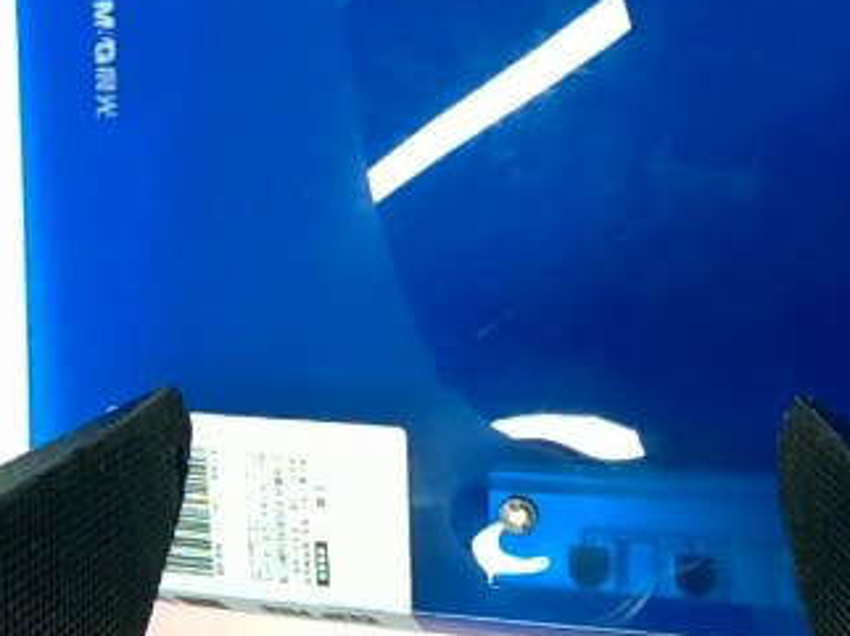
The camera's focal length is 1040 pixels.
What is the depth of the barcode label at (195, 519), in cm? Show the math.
Actual size ≈ 2.9 cm
Opposite edges: (195, 449), (195, 573)
Size in pixels = 573 - 449 = 124 px
Distance = focal length × actual size / size in pixels = 1040 × 2.9 / 124 = 24.3 cm
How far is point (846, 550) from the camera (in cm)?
11.7
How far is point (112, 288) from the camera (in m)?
0.231
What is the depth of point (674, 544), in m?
0.213
